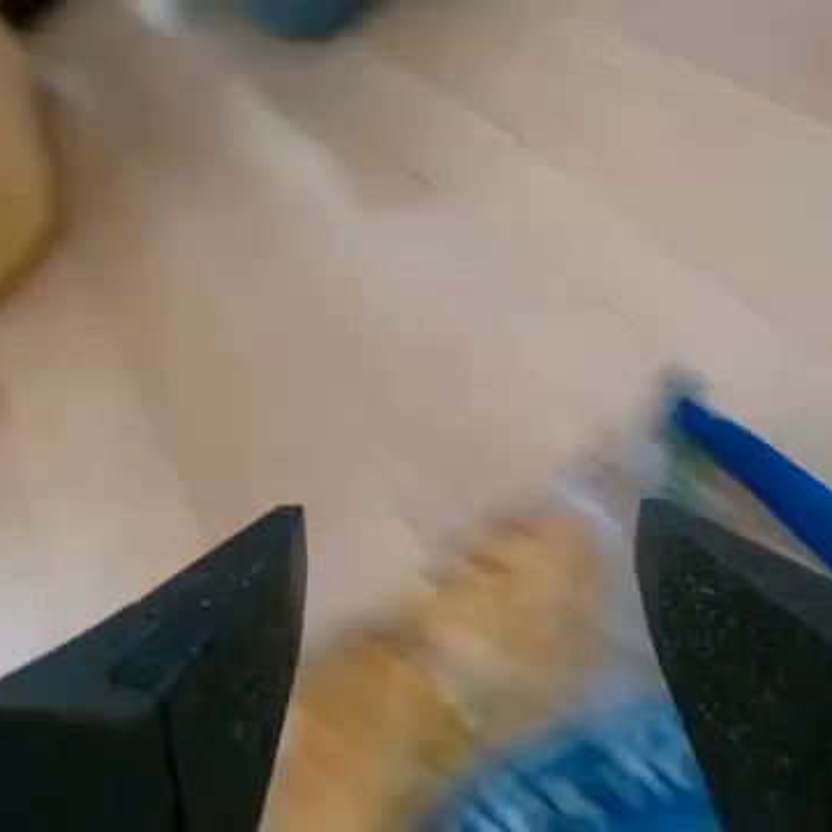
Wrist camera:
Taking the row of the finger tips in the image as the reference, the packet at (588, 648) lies below it.
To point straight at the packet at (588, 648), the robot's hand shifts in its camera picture down.
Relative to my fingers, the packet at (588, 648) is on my right.
